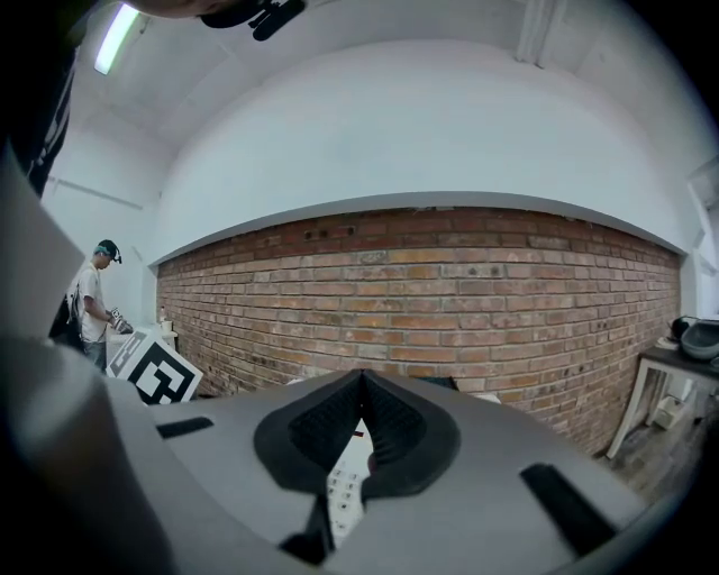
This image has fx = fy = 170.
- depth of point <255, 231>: 80.8 centimetres
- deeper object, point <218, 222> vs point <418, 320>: Point <218, 222>
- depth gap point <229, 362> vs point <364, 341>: 19.4 centimetres
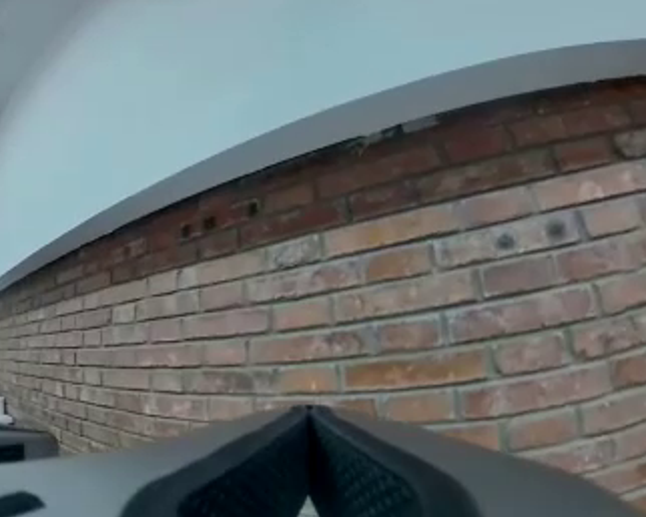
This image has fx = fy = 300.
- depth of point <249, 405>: 55.1 centimetres
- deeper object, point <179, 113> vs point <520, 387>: Point <179, 113>
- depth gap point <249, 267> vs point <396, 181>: 8.1 centimetres
